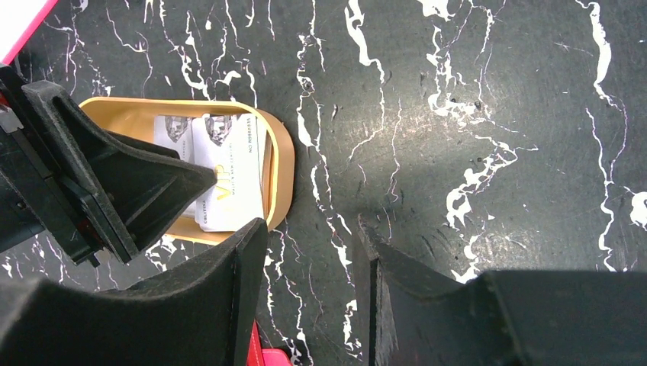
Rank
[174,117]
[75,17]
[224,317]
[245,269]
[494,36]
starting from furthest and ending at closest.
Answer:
[75,17], [174,117], [494,36], [245,269], [224,317]

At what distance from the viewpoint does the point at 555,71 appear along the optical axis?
0.683ft

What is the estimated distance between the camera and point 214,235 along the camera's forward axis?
0.25 metres

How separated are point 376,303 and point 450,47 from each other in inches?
7.91

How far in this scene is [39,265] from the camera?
349 millimetres

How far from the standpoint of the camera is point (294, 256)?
0.27 metres

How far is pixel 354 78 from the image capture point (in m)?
0.24

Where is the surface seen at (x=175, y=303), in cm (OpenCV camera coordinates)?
(-2.6, 2.0, 5.7)

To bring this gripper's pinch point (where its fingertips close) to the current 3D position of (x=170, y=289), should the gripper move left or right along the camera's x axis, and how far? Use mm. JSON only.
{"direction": "left", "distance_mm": 25}

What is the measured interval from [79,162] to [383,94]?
0.612 ft

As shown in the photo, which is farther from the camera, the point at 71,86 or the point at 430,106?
the point at 71,86

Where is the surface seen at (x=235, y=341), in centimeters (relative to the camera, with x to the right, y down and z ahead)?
(-2.5, 4.4, 9.4)

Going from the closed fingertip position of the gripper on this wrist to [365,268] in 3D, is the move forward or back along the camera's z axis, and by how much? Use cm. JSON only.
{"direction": "back", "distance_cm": 5.0}

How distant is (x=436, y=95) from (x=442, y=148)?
0.120ft

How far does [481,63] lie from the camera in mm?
219

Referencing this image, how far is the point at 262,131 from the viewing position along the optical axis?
0.770 ft

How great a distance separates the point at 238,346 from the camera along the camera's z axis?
9.7cm

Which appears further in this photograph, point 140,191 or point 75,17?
point 75,17

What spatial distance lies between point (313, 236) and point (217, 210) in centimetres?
7.6

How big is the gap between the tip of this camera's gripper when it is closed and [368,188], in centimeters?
10.7

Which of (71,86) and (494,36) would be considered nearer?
(494,36)

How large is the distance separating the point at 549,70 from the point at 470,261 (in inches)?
5.31

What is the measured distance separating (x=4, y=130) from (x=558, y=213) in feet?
0.98

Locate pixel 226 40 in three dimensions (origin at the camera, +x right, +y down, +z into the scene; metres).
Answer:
(-0.079, -0.119, 0.268)

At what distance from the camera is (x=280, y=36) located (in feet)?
0.84

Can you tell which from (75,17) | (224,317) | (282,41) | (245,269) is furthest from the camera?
(75,17)

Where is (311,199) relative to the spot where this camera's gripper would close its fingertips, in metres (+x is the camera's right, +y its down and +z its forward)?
(-0.002, -0.007, 0.110)
